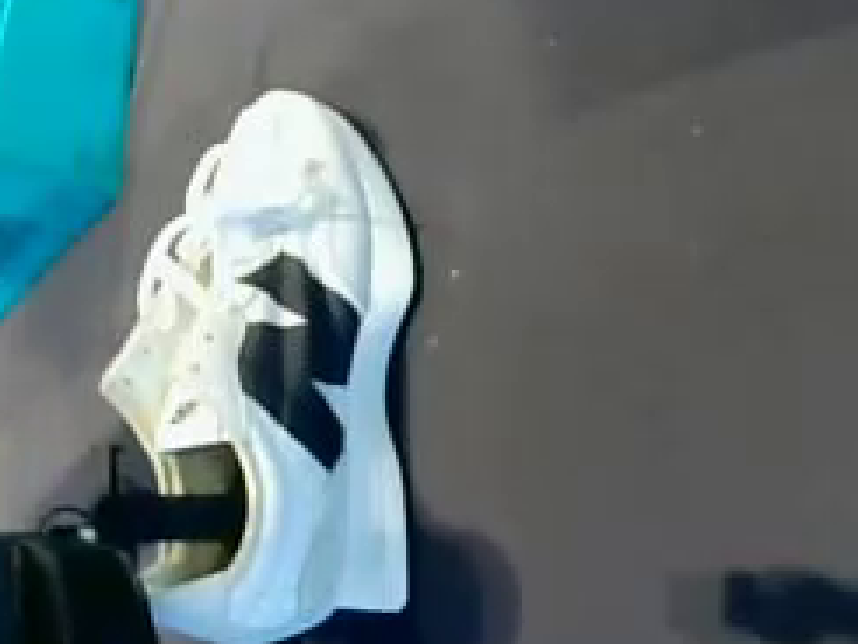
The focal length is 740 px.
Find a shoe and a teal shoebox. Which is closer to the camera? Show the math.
Shoe: at (278, 285), depth ≈ 33.2 cm
Teal shoebox: at (22, 145), depth ≈ 52.0 cm
Depths: 33.2 < 52.0
Closer to the camera: shoe
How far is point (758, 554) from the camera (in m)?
0.241
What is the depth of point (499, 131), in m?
0.327
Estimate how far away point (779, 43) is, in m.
0.236
